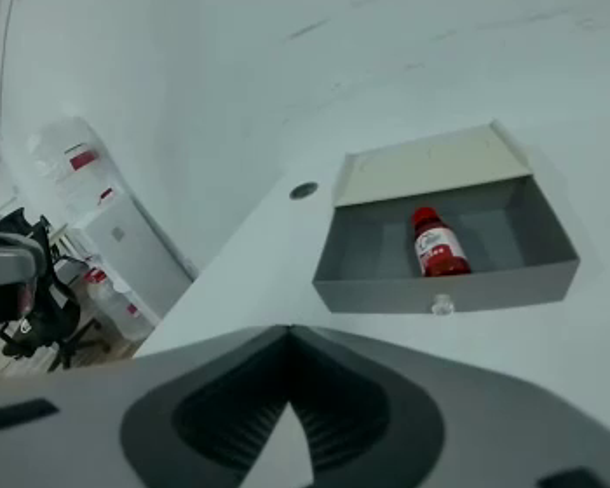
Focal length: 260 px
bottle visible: Yes
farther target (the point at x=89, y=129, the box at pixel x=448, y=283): The point at x=89, y=129
